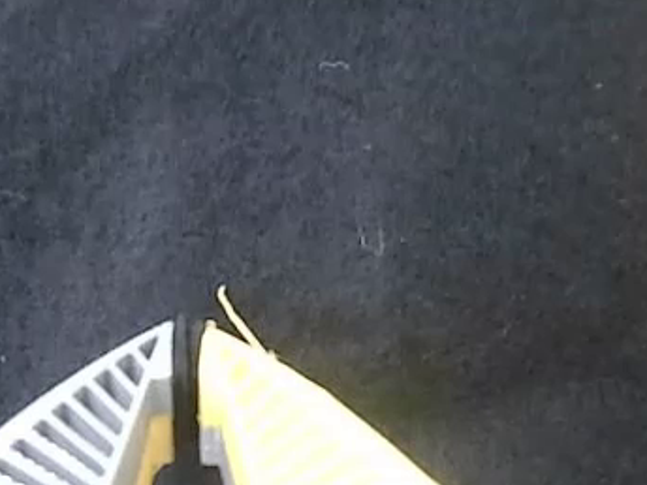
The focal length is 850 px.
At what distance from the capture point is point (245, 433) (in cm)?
10.3

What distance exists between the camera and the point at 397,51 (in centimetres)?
13.8

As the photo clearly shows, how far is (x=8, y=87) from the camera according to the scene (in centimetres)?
13.1

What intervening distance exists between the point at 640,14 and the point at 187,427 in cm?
9.7

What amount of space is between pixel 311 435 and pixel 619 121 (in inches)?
2.95

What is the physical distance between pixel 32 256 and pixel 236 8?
5.1cm

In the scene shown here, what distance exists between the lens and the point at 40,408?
10.3 centimetres

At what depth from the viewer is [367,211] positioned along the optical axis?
0.447 ft

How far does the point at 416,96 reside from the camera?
0.138 m

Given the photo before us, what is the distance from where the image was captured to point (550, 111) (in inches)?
5.52

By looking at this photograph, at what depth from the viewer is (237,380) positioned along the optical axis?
0.367 feet

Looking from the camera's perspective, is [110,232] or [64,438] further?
[110,232]

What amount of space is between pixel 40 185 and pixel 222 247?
0.100 feet

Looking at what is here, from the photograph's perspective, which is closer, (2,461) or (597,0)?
(2,461)

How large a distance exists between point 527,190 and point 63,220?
2.88 inches

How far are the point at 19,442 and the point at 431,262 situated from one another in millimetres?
68

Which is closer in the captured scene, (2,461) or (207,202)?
(2,461)

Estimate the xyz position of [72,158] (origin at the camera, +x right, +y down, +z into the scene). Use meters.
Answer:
(-0.040, -0.013, 0.132)

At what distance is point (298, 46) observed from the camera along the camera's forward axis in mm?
137

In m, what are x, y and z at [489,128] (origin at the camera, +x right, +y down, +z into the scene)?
(0.026, -0.018, 0.139)

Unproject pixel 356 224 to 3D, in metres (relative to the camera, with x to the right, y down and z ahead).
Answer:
(0.005, -0.003, 0.136)
